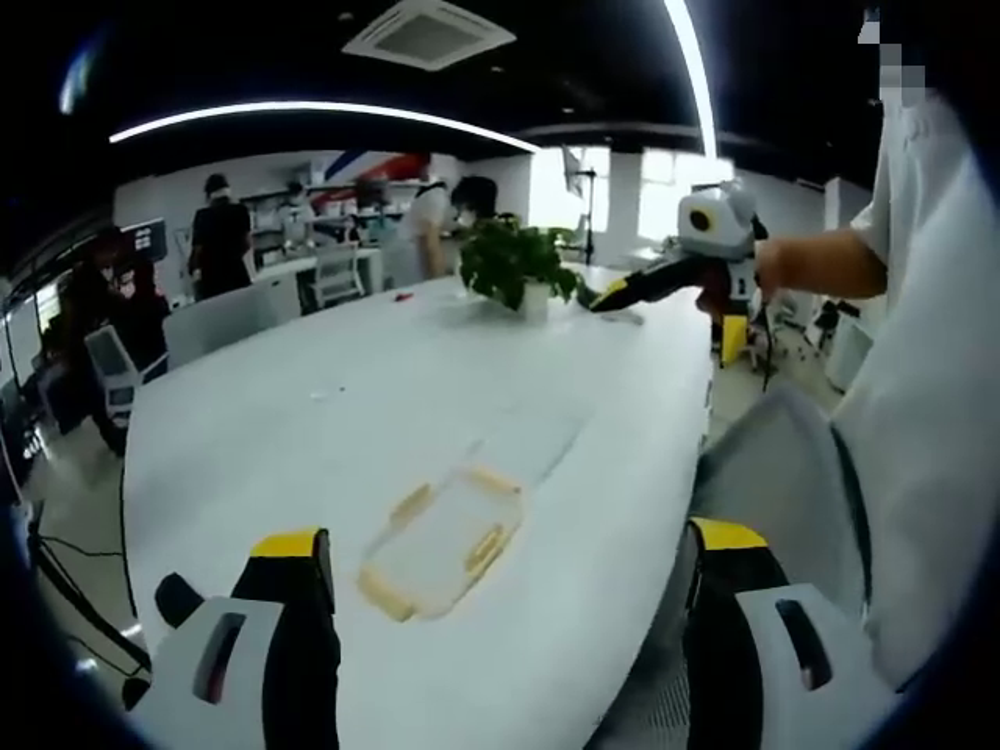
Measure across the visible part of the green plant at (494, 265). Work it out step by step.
Real span ≈ 27.7 cm
Opposite edges: (460, 272), (558, 254)
Span in the image = √((558 - 460)² + (272 - 254)²) = 100 px
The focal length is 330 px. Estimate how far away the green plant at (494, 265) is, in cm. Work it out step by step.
Depth = focal length · real span / span in the image = 330 · 27.7 / 100 = 91.4 cm
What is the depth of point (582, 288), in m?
1.09
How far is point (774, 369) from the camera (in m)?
2.53
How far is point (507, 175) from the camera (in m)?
5.78
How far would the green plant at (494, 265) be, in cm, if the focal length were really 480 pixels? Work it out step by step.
Depth = focal length · real span / span in the image = 480 · 27.7 / 100 = 133.0 cm
